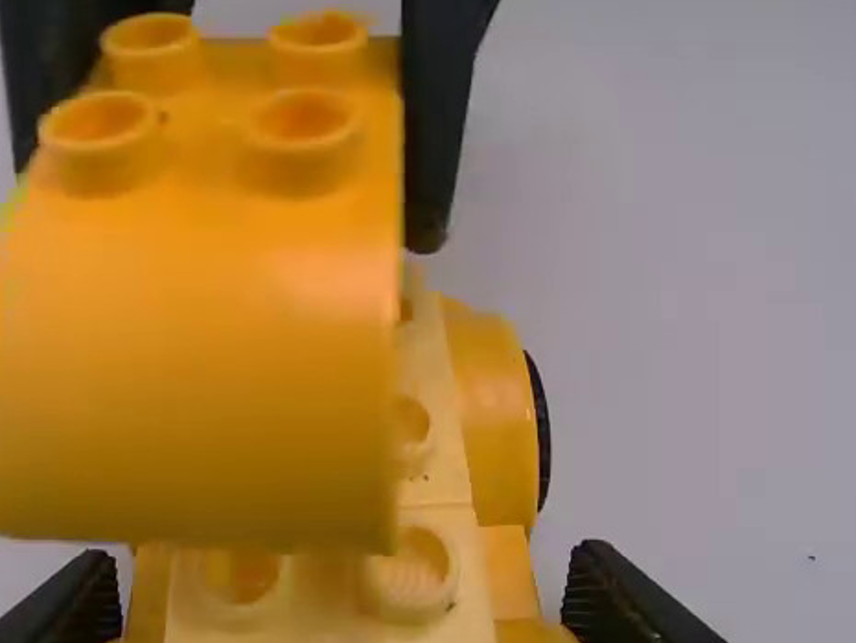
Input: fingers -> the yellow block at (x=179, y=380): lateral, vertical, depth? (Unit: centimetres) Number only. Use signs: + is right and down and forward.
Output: (-1.2, -4.7, -2.7)
